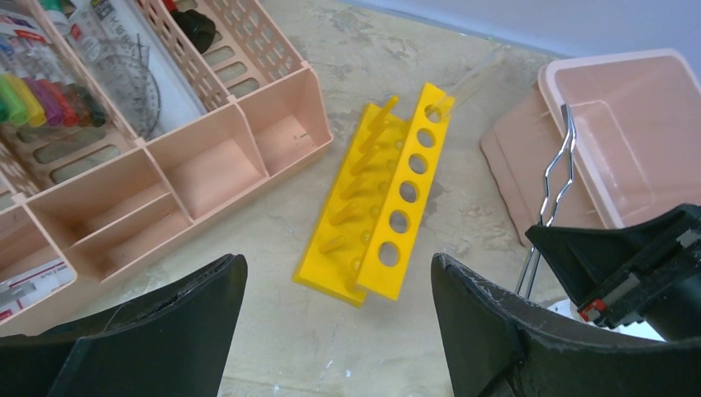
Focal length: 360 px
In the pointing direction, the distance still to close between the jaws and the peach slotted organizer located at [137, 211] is 9.9 cm.
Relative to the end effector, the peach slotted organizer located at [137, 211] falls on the left.
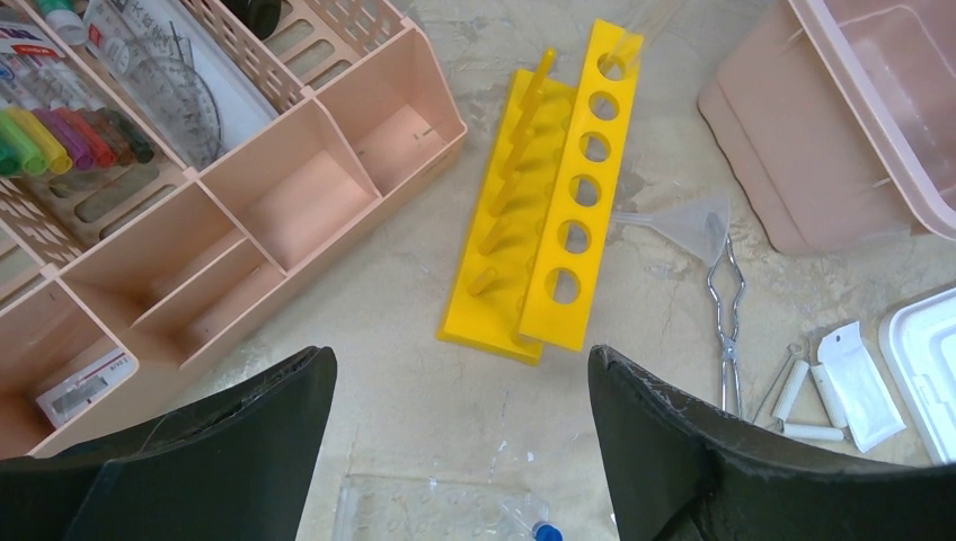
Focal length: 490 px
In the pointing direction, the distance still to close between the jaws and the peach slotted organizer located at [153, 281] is 12.0 cm.
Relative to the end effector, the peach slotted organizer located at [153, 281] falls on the left.
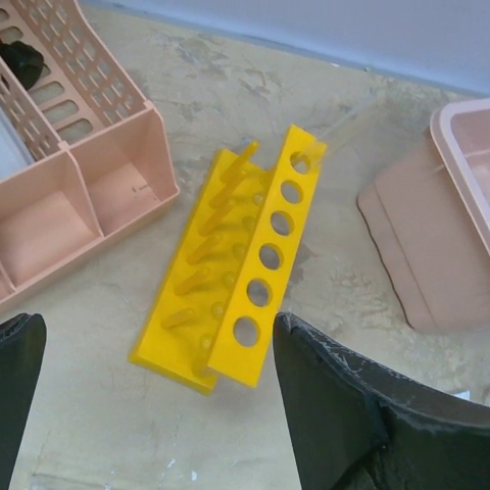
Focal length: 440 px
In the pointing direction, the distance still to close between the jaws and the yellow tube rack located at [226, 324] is 8.7 cm.
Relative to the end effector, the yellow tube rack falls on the right.
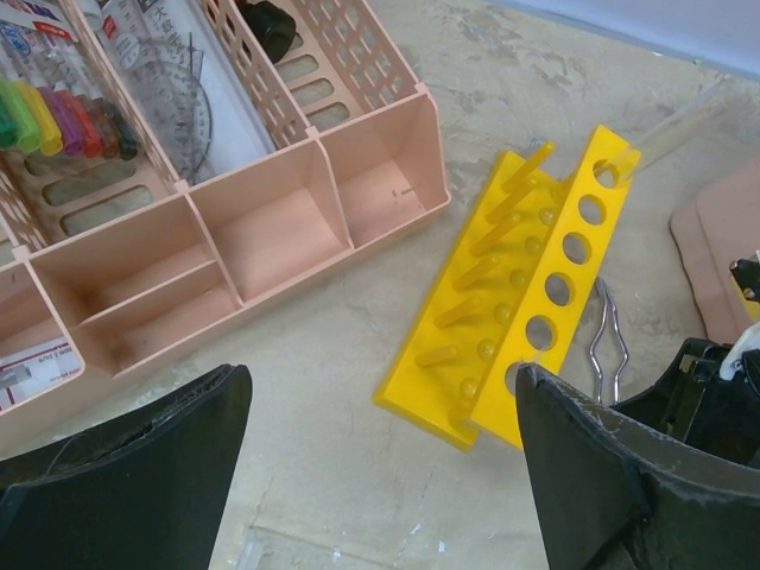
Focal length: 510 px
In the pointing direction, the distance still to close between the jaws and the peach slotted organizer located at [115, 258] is 12.6 cm.
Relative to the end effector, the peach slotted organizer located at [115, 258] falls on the left.
